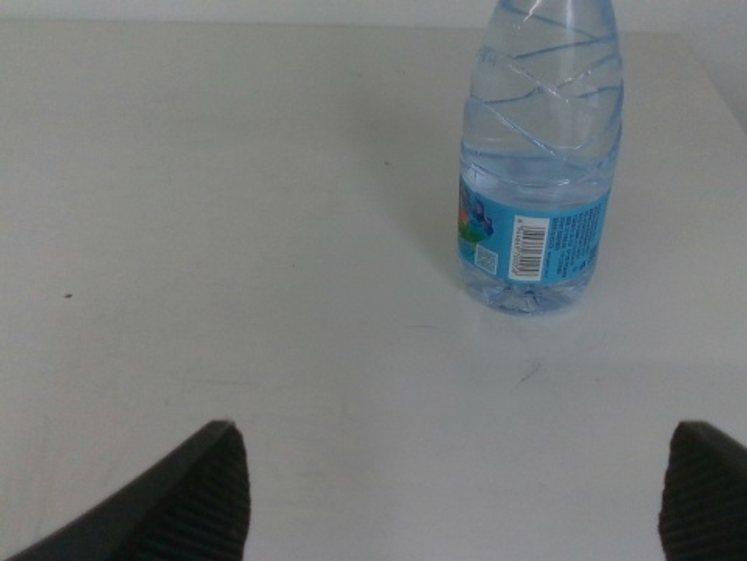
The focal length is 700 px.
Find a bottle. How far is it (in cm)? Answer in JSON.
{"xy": [545, 100], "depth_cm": 24.9}
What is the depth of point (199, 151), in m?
0.423
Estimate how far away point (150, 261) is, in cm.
34.4
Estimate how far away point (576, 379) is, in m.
0.290
